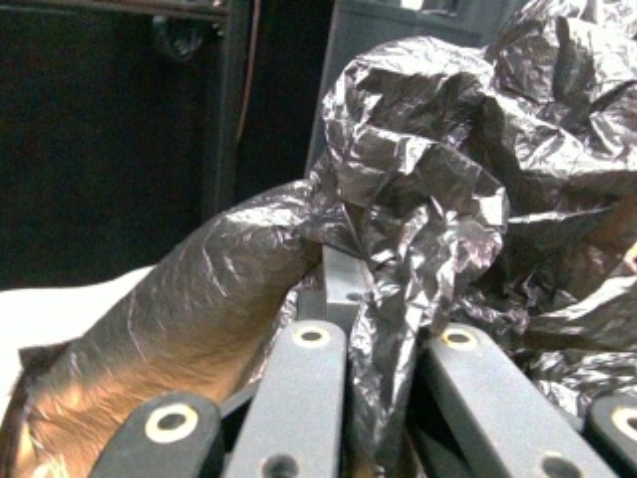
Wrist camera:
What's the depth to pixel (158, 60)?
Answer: 1.24 m
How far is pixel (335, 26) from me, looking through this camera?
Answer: 1.23 m
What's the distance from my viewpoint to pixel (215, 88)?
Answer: 1.34 m
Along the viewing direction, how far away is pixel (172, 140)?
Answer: 1.38 m
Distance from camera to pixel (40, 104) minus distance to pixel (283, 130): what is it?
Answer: -0.25 m
